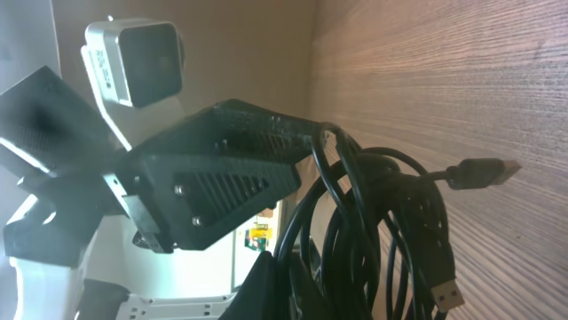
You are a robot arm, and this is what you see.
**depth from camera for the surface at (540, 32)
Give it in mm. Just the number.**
192

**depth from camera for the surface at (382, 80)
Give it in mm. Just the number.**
411

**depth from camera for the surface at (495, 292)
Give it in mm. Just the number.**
215

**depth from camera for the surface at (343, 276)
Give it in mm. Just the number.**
109

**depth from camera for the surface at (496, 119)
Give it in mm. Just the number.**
222

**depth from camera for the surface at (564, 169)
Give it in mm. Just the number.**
174

